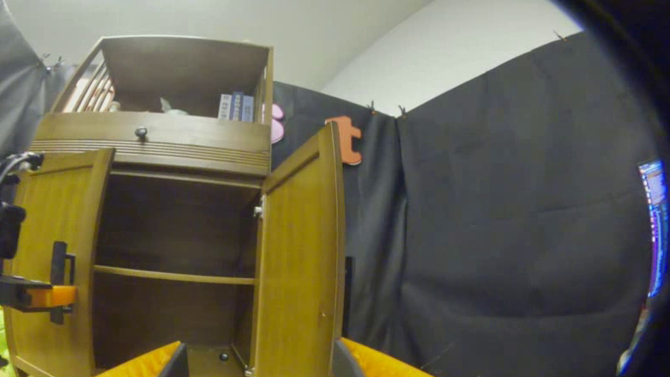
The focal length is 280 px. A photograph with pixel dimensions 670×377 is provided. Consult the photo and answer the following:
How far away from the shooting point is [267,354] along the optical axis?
15.31 inches

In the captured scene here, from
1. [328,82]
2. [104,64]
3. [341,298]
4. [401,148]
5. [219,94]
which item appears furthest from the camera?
[328,82]

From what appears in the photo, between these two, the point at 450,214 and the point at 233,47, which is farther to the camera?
the point at 450,214

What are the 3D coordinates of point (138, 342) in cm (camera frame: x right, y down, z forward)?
(-57.2, 52.3, 54.9)

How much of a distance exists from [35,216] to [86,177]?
0.507 ft

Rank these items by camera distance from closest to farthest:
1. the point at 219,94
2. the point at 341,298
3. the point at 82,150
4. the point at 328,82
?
the point at 341,298, the point at 82,150, the point at 219,94, the point at 328,82

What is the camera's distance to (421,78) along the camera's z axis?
1.701 meters

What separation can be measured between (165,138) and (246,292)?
456 mm

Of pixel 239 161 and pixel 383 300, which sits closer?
pixel 239 161

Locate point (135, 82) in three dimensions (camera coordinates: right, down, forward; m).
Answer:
(-0.685, -0.494, 0.766)

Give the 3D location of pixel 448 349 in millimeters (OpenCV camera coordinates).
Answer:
(491, 647, 838)

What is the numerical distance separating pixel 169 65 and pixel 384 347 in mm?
1511

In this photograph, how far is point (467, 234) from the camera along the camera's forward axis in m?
0.985

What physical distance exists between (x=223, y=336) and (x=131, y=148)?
2.311ft

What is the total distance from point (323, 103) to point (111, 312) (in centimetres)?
134.7

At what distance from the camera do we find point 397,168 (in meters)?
1.356

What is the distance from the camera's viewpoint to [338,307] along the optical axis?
26.1cm

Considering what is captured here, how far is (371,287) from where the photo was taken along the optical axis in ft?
3.397

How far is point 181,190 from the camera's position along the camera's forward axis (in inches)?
22.52

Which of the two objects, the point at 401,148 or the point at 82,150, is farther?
the point at 401,148

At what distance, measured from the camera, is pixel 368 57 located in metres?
2.391

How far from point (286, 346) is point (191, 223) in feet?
2.004

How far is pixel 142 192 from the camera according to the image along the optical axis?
1.890 feet
